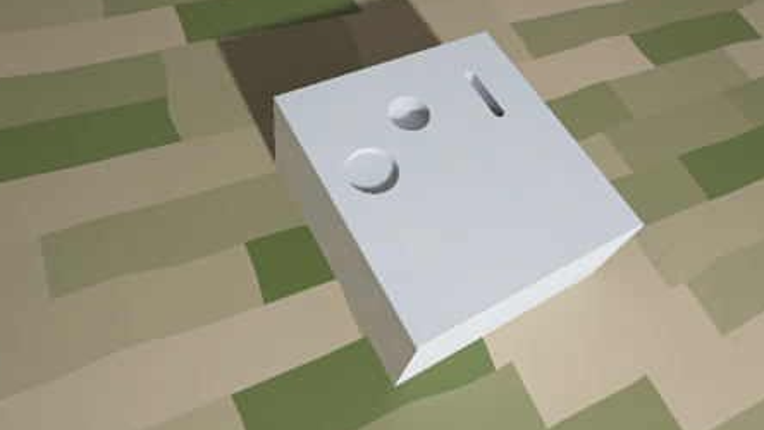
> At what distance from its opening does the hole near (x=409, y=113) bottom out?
0.4 in
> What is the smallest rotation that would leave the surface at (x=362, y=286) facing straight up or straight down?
90 deg
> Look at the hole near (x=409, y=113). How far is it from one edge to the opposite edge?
0.8 in
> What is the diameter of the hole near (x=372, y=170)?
0.9 in
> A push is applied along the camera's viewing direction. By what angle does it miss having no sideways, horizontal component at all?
30 deg
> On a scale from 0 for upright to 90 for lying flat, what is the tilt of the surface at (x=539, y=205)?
90 deg
